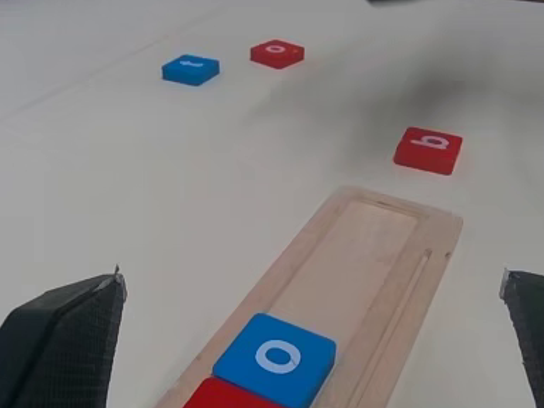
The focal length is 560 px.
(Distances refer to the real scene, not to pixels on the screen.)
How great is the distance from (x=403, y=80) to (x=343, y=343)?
0.28m

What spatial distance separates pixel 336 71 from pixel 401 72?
0.164ft

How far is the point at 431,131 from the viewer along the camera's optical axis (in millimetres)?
359

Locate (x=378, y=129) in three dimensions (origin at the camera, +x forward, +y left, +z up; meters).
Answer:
(0.360, -0.068, 0.047)

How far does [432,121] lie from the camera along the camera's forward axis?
37.0 centimetres

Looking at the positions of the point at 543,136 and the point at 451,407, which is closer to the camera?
the point at 451,407

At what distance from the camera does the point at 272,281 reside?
0.753 ft

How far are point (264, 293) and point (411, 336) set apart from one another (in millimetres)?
59

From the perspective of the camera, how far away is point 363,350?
7.77 inches

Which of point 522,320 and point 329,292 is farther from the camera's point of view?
point 329,292

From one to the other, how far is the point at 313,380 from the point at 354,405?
0.81 inches

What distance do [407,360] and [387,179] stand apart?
130 millimetres

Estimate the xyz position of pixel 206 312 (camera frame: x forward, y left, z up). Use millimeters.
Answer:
(217, 26, -42)

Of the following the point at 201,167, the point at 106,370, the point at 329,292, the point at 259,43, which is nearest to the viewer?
the point at 106,370

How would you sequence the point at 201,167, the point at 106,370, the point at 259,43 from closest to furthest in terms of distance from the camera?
the point at 106,370
the point at 201,167
the point at 259,43

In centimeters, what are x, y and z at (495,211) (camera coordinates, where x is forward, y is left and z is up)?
(28.5, -11.3, -0.4)

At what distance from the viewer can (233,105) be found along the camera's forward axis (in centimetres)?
38.6

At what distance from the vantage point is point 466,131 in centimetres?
36.0

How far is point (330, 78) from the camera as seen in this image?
43.0cm

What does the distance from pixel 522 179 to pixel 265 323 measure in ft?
0.65

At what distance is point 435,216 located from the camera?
276 millimetres

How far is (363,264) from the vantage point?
0.794ft

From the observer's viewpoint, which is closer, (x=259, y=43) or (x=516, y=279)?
(x=516, y=279)
